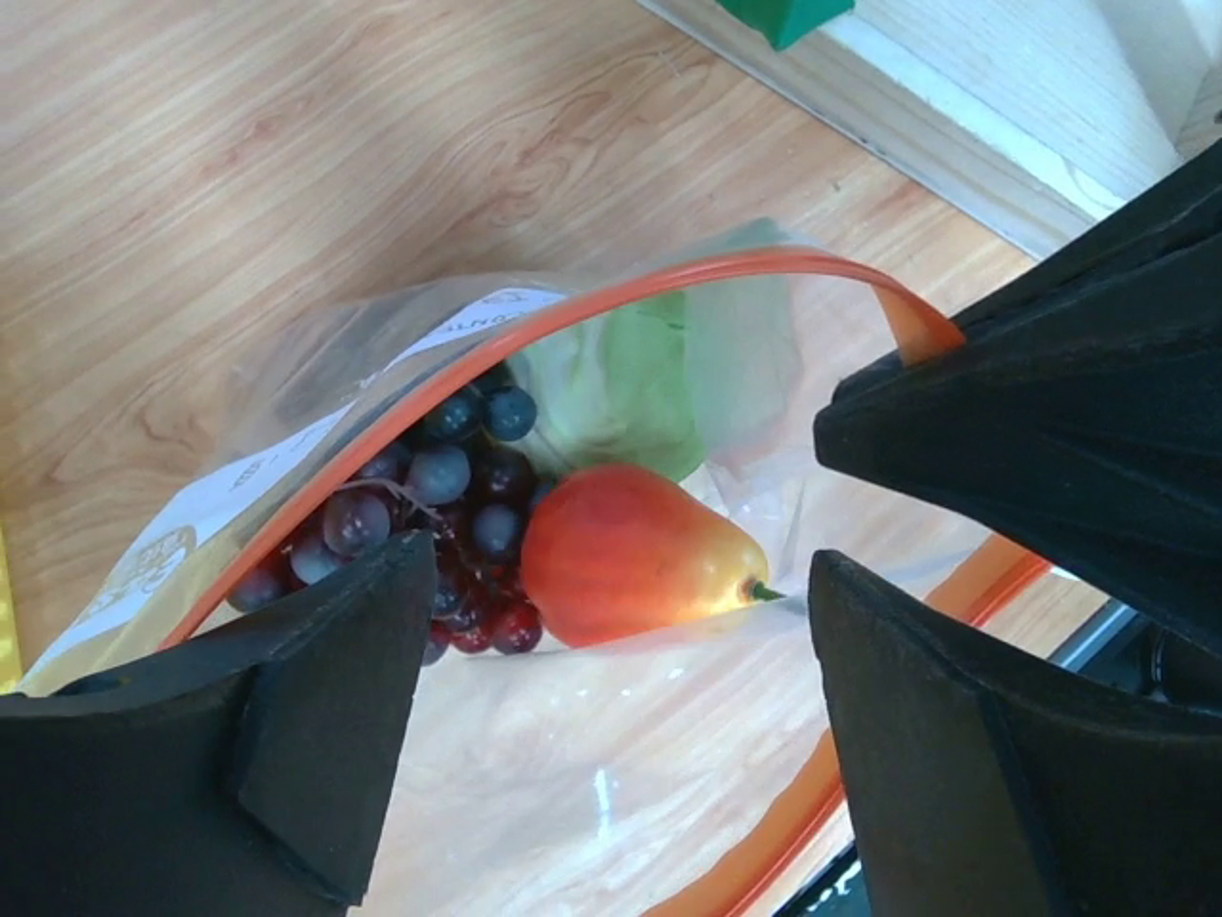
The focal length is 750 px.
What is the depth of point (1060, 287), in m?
0.098
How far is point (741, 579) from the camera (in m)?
0.221
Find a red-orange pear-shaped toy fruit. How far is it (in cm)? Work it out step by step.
Position in the image: (621, 554)
Edges: (519, 579), (731, 521)
Apparent size = sqrt((731 - 519)^2 + (579 - 521)^2) = 220 px
True size: about 7.1 cm
Distance = focal length * true size / apparent size = 750 * 7.1 / 220 = 24.2 cm
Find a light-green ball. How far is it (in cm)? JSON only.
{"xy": [611, 392], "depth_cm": 25.5}
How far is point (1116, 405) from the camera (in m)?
0.093
